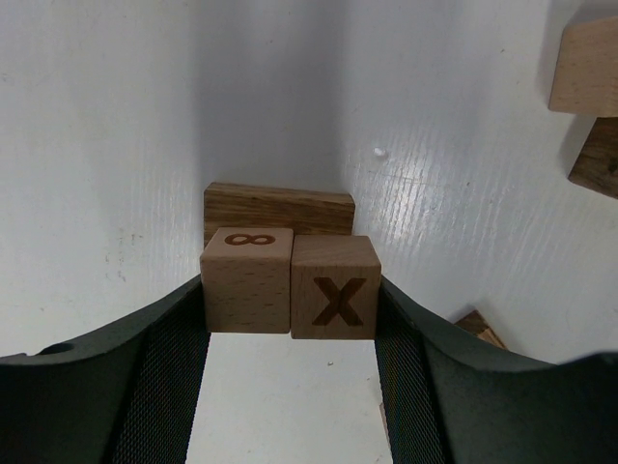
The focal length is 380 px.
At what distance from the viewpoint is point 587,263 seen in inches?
6.86

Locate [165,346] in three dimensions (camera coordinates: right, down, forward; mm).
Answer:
(-36, 29, 96)

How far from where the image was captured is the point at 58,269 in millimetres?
173

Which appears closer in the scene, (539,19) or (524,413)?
(524,413)

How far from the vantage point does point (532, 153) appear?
15.4 centimetres

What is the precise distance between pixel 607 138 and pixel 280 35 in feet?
0.425

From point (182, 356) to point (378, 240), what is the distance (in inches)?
3.78

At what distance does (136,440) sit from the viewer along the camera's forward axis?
0.081 meters

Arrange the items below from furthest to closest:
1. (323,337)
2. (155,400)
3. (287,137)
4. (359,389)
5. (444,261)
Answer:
(359,389) > (444,261) > (287,137) > (323,337) > (155,400)

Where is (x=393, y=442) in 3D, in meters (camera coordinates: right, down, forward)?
(0.025, 0.060, 0.108)

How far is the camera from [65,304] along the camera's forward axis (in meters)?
0.181

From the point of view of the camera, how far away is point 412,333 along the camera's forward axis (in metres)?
0.089

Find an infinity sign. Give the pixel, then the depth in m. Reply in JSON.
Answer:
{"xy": [232, 240], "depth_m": 0.134}

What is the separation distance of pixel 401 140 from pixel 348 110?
0.025 meters

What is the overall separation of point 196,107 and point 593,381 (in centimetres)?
14.6

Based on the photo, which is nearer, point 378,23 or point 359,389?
point 378,23

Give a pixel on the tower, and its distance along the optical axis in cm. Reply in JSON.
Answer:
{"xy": [280, 208], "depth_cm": 14.7}

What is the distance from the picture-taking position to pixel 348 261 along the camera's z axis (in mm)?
124

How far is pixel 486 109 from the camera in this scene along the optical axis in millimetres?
148
